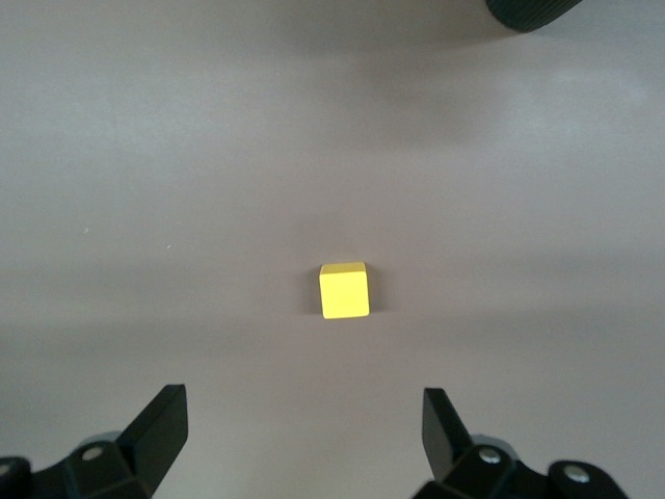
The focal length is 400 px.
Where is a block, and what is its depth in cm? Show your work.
Position in the image: (344, 291)
Edge pixels: (319, 292), (368, 288)
Span in pixels = √((368 - 319)² + (292 - 288)²) = 49 px
True span ≈ 5.3 cm
Depth = focal length · true span / span in pixels = 400 · 5.3 / 49 = 43.3 cm
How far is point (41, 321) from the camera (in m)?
0.494
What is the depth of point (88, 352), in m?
0.501
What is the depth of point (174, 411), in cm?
13.9
